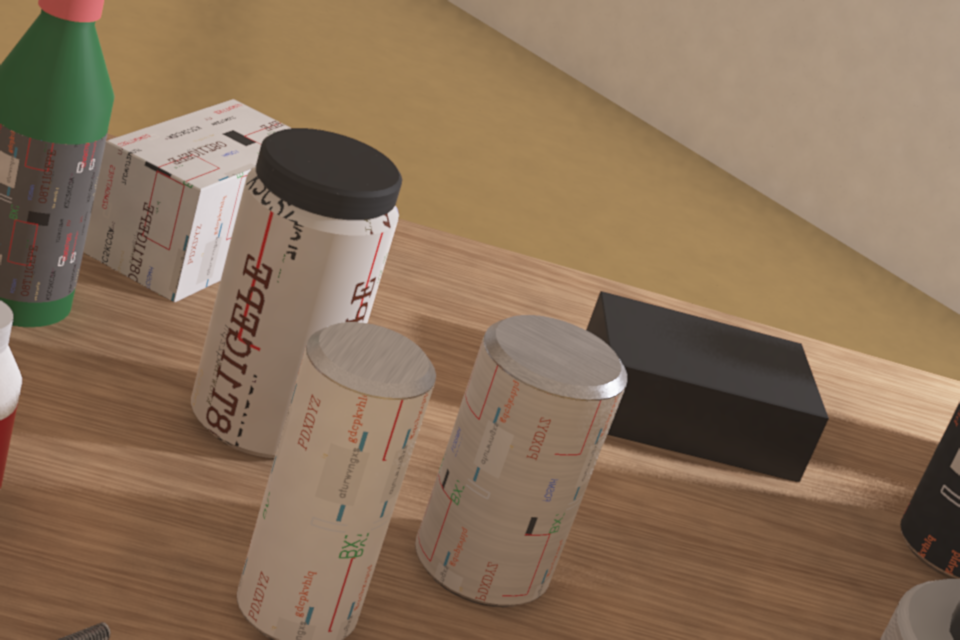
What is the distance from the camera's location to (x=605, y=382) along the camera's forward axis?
2.413ft

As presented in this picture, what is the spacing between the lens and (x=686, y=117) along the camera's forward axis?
12.514ft

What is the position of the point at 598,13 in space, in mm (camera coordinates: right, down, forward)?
(274, -708, 3940)

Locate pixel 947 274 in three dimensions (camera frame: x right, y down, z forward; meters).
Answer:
(0.941, -0.092, 3.433)

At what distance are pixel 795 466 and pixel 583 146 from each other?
2719 mm

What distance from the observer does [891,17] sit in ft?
11.26

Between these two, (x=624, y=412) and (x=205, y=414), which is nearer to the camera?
(x=205, y=414)

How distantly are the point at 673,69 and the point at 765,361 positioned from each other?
9.545 feet

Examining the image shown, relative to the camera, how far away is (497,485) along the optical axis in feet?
2.45

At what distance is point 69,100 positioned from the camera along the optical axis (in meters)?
0.82

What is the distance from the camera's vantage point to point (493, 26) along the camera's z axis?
164.08 inches

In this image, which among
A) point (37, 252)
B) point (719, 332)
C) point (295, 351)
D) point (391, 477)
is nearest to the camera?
point (391, 477)

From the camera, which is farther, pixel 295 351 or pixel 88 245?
pixel 88 245

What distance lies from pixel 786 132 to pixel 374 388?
3096mm

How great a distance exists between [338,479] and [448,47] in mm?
3348

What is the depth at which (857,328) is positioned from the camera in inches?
126.68

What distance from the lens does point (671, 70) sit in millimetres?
3823

